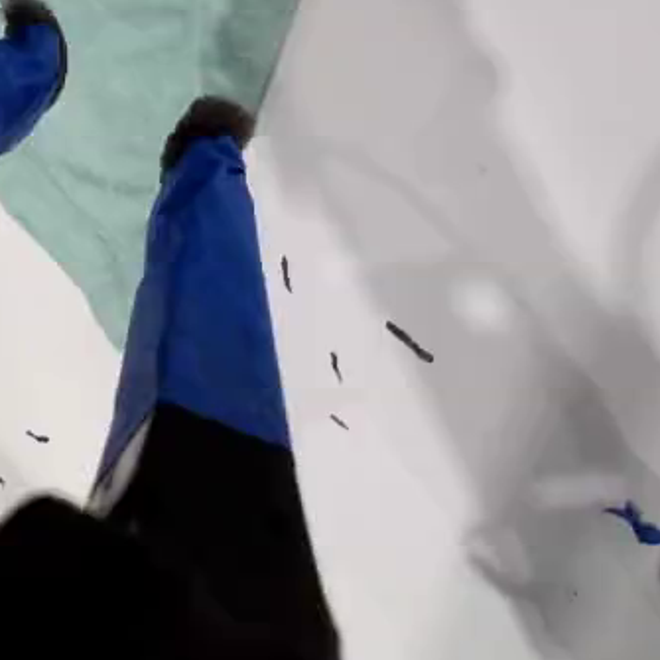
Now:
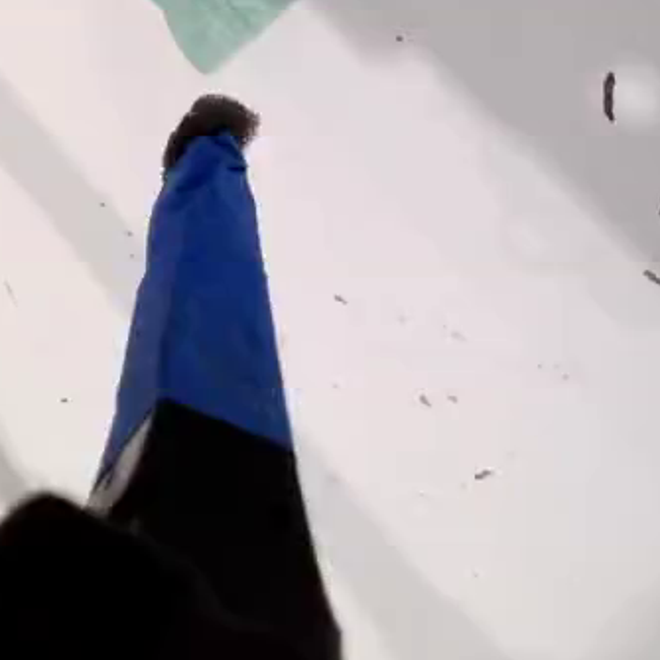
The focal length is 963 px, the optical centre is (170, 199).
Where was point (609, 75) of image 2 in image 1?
[284, 261]
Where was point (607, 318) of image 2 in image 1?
[311, 453]
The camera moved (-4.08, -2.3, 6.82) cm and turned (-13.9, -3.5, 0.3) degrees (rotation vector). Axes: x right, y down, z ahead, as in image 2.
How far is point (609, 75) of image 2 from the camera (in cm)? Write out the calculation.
In image 1: (284, 261)
Lens distortion: small
With the camera's turn undone = (284, 261) rotated by (13.9, 3.5, -0.3) degrees = (346, 24)
Disparity in x = 346 - 609 = -263 px
Pixels from centre = 346 - 170 = 176 px
Depth = (focal length · move right - pixels from centre · move ahead) / disparity = (963 · (-4.08) - 176 · 6.82) / (-263) = (-3929.04 - 1200.32) / (-263) = -5129.36 / (-263) = 19.5 cm
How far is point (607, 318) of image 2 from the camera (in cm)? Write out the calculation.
In image 1: (311, 453)
Lens distortion: small
With the camera's turn undone = (311, 453) rotated by (13.9, 3.5, -0.3) degrees = (367, 214)
Disparity in x = 367 - 607 = -240 px
Pixels from centre = 367 - 170 = 197 px
Depth = (focal length · move right - pixels from centre · move ahead) / disparity = (963 · (-4.08) - 197 · 6.82) / (-240) = (-3929.04 - 1343.54) / (-240) = -5272.58 / (-240) = 22.0 cm
